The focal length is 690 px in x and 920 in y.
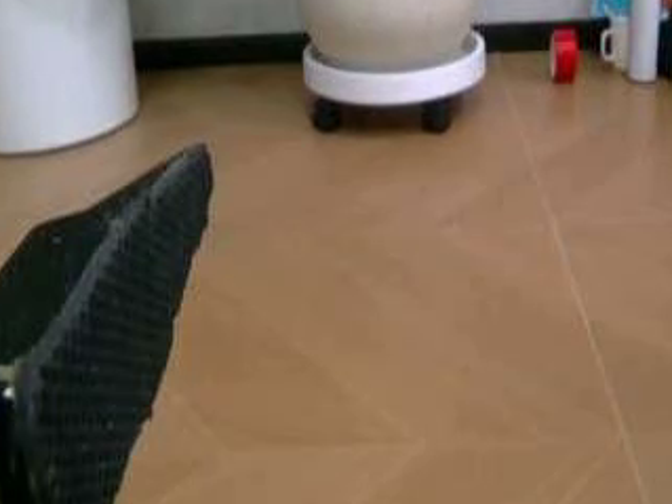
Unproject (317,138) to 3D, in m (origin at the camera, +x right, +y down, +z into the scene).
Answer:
(-0.035, -0.174, 1.389)

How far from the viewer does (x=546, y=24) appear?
5.555ft

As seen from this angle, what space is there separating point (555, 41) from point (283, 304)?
904 mm

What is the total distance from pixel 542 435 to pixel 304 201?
0.58 m

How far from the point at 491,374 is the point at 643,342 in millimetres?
187

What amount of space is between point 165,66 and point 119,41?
372 millimetres

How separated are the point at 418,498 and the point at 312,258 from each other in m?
0.42

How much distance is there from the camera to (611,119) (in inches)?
51.18

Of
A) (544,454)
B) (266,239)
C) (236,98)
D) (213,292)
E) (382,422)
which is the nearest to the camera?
(544,454)

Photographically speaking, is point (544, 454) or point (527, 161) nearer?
point (544, 454)

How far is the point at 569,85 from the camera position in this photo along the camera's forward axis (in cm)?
148.9

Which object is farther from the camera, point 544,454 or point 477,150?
point 477,150

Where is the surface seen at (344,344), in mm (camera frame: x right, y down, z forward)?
(13, 82, 840)

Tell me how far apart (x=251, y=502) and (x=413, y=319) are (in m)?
0.28

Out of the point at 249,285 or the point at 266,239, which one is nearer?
the point at 249,285

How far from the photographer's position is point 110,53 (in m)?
1.49

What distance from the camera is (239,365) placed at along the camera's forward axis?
83.7 centimetres

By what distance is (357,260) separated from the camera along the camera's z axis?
0.99m

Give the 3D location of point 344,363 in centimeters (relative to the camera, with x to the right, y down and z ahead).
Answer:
(1.3, 9.6, 81.1)

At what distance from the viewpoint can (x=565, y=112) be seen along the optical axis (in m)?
1.35

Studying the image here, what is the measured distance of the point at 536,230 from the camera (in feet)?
3.27

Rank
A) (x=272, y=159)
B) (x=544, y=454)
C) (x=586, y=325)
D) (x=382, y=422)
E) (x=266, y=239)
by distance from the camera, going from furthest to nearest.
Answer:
(x=272, y=159) → (x=266, y=239) → (x=586, y=325) → (x=382, y=422) → (x=544, y=454)

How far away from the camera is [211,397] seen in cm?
79.7
